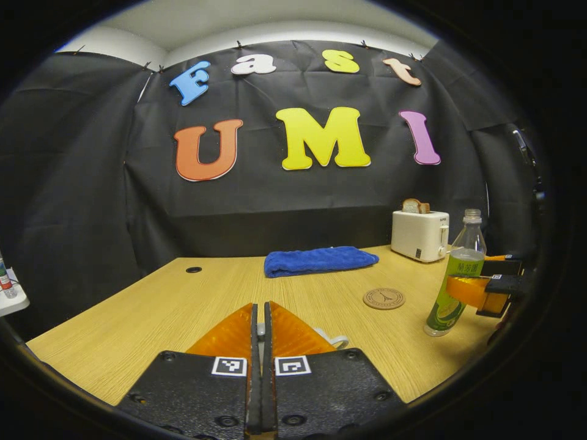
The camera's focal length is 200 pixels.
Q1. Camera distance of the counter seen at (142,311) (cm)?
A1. 25.4 cm.

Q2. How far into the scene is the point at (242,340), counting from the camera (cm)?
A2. 8.7 cm.

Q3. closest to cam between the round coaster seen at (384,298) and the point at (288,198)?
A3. The round coaster seen at (384,298).

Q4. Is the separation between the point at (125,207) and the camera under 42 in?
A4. Yep.

